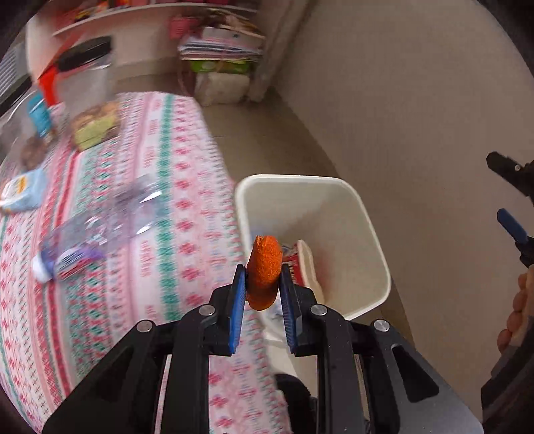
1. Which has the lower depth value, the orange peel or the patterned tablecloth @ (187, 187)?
Looking at the orange peel and the patterned tablecloth, the camera sits closer to the orange peel.
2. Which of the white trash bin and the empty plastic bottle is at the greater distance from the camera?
Depth comparison of the white trash bin and the empty plastic bottle: the farther is the white trash bin.
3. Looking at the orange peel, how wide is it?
A gripper closing on the orange peel needs an opening of about 0.7 inches.
